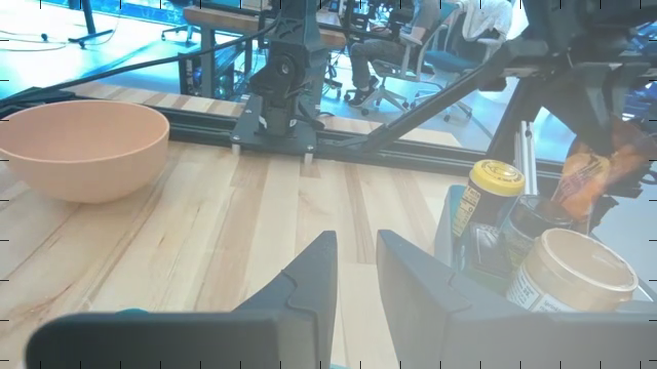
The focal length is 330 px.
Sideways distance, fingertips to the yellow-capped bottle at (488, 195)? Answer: right by 13.9 centimeters
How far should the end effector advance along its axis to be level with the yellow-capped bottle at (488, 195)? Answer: 19.8 centimeters
